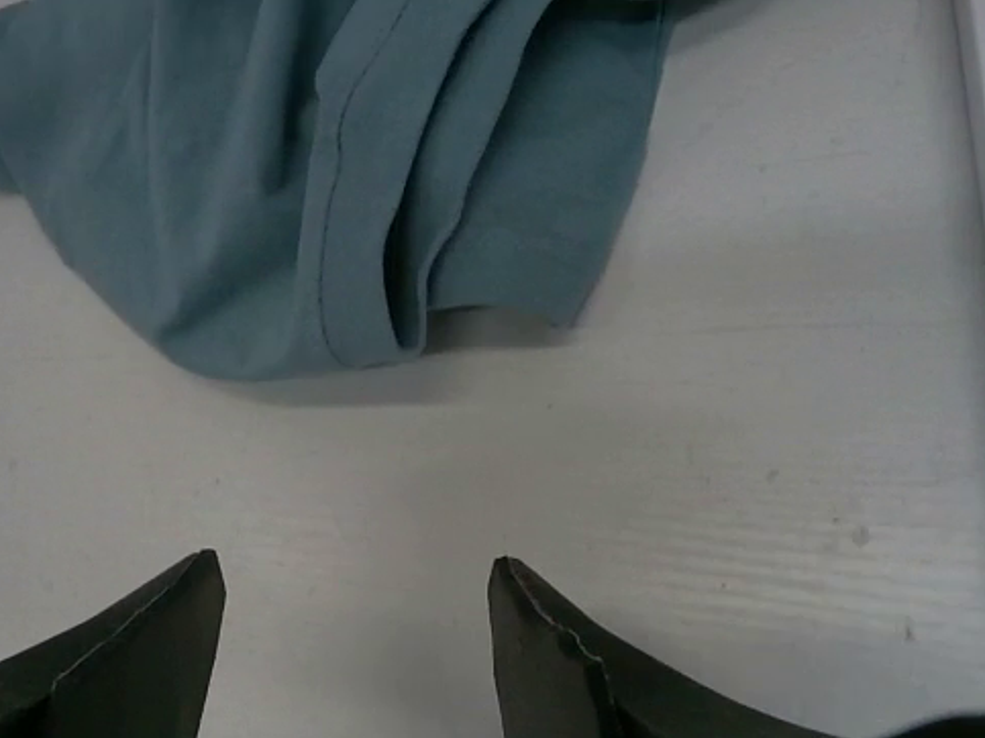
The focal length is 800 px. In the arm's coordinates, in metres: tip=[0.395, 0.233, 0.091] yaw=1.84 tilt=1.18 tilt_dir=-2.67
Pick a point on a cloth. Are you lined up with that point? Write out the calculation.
Cloth: pixel (280, 172)
Where the gripper would land if lowered straight down: (485, 612)
Error right in the image ≈ -0.039 m
Error up in the image ≈ 0.117 m
Image right, in the arm's axes = (cos(yaw), sin(yaw)) = (cos(1.84), sin(1.84)) = (-0.266, 0.964)
Image up, in the arm's axes = (-sin(yaw), cos(yaw)) = (-0.964, -0.266)
Move = error right × image right + error up × image up = -0.039 × (-0.266, 0.964) + 0.117 × (-0.964, -0.266) = (-0.102, -0.069) m
Target = tip + move = (0.395, 0.233) + (-0.102, -0.069) = (0.293, 0.164) m
Length of the move = √((-0.102)² + (-0.069)²) = 0.123 m
Lined up (within 0.02 m)? 0.123 ≥ 0.02, so no
